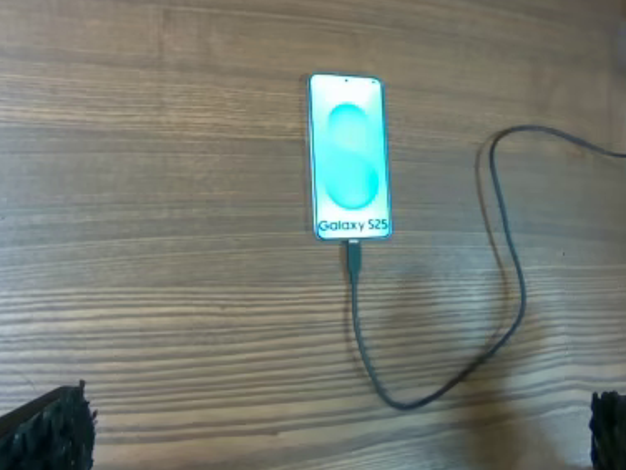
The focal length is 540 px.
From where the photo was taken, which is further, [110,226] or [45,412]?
[110,226]

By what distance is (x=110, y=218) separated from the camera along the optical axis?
0.414m

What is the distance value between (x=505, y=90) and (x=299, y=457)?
15.85 inches

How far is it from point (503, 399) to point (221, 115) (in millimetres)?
370

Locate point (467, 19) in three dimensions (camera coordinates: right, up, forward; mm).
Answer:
(156, 219, 530)

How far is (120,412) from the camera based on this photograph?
1.334ft

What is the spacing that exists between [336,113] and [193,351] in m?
0.230

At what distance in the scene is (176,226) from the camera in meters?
0.429

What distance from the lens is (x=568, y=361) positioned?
536 mm

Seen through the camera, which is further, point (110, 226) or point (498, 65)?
point (498, 65)

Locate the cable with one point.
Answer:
[515, 261]

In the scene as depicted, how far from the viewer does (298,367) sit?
44.9 centimetres

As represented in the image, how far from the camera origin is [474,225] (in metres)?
0.513

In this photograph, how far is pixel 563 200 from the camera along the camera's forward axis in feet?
1.805

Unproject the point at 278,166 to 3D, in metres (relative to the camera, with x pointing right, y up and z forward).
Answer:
(-0.029, 0.057, 0.457)

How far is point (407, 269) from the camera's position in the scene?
1.599 ft

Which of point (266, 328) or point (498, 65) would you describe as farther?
point (498, 65)

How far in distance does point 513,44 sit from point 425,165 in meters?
0.176
